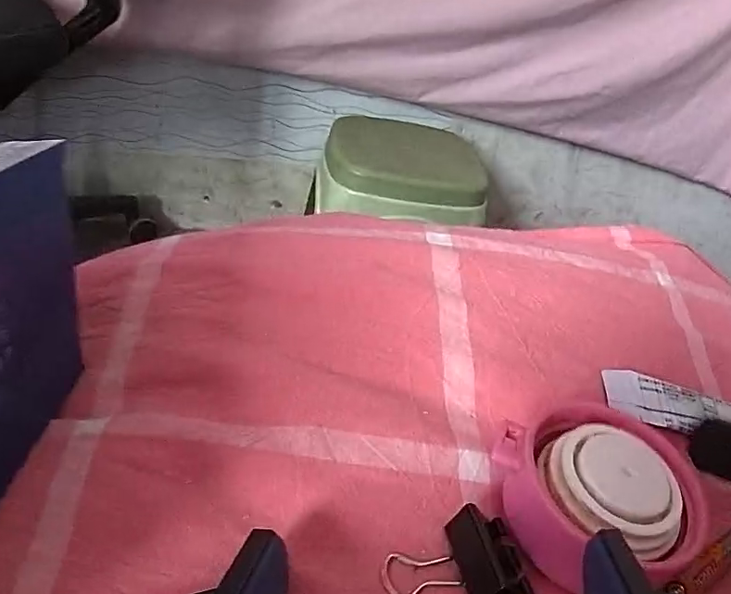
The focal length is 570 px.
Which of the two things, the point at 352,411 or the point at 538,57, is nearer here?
the point at 352,411

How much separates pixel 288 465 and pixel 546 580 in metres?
0.07

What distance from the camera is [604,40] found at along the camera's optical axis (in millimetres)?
799

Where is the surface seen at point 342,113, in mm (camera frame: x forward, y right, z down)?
(946, -45, -317)

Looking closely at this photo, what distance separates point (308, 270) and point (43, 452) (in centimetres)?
10.5

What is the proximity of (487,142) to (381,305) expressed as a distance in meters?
0.86

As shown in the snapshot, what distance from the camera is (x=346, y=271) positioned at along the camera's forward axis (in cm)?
19.7

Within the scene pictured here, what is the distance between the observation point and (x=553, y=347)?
0.18 meters

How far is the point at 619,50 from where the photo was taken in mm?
805

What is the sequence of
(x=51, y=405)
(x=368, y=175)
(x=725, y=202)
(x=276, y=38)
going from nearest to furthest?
(x=51, y=405) → (x=368, y=175) → (x=276, y=38) → (x=725, y=202)

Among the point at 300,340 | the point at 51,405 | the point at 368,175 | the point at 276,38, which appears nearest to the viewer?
the point at 51,405

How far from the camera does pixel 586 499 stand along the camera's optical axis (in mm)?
121

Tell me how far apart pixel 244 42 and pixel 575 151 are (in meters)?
0.61

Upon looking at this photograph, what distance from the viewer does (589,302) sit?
20.6 centimetres

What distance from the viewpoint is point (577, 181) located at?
3.328ft

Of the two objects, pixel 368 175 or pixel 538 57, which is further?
pixel 538 57

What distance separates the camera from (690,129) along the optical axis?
0.90 metres

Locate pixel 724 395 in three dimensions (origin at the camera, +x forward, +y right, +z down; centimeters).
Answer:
(18.7, 13.9, 3.4)

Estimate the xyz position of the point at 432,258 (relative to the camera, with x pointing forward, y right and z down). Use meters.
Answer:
(0.206, 0.024, -0.014)

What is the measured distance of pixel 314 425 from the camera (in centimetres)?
14.6

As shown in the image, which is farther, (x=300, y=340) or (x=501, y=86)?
(x=501, y=86)

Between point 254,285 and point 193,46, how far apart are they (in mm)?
798

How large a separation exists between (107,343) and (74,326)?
0.053 ft
